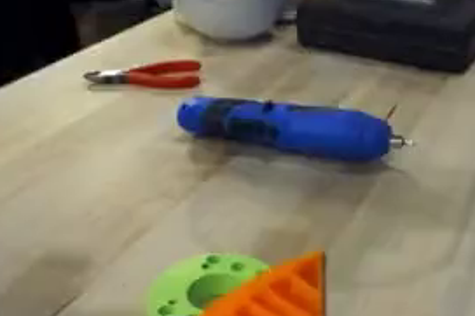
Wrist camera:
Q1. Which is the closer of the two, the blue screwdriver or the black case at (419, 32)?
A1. the blue screwdriver

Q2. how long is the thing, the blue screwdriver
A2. ~23cm

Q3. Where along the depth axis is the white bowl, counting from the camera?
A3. ~80cm

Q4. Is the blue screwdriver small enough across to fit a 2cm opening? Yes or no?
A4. no

